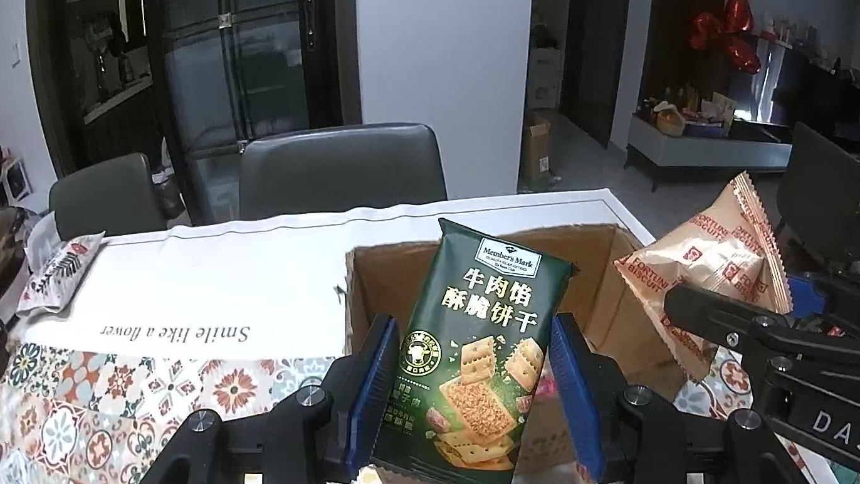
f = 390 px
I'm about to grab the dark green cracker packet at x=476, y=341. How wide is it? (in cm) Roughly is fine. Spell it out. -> Four centimetres
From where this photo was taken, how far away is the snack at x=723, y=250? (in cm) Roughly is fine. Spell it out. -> Fifteen centimetres
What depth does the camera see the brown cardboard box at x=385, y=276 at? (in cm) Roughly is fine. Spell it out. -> Thirty centimetres
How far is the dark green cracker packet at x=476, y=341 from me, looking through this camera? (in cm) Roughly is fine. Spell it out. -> Eleven centimetres
